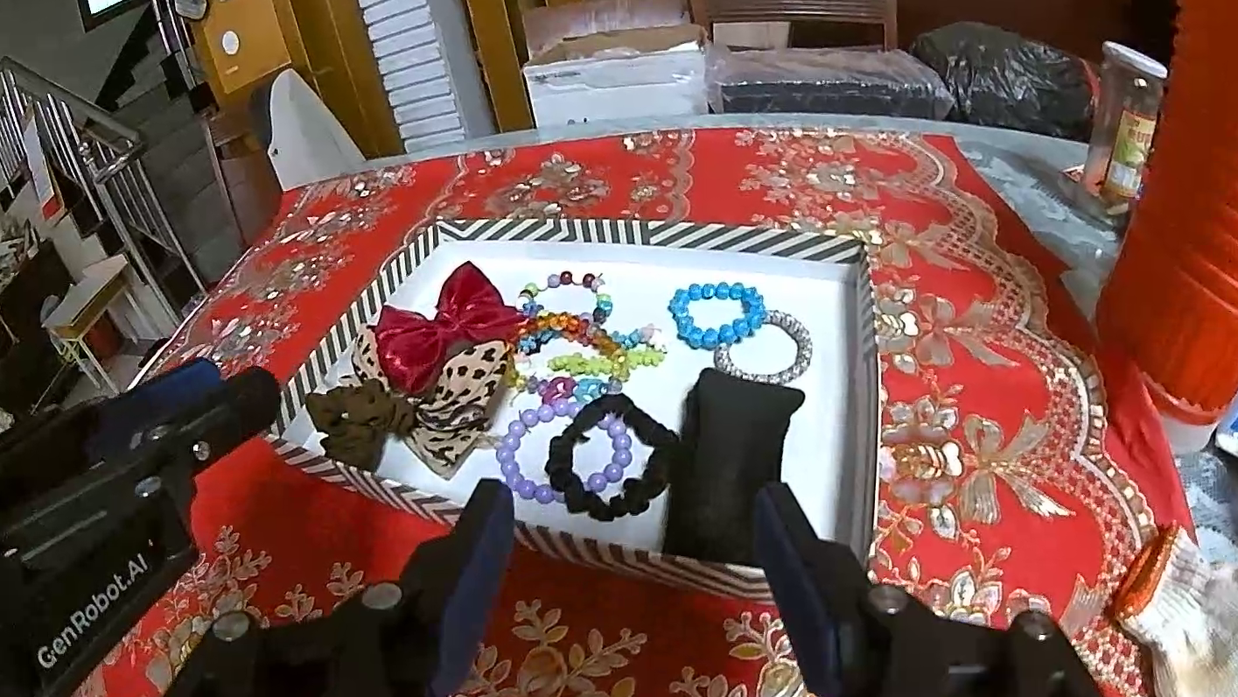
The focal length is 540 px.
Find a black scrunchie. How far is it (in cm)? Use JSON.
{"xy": [640, 491], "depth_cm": 24.6}
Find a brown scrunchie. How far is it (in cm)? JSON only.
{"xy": [353, 420], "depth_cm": 26.3}
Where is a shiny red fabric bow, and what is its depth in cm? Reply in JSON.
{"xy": [412, 345], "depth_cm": 31.0}
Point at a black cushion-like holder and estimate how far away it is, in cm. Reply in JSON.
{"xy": [732, 420], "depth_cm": 23.1}
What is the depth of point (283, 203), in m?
0.641
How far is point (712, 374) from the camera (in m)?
0.257
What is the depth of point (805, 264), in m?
0.339
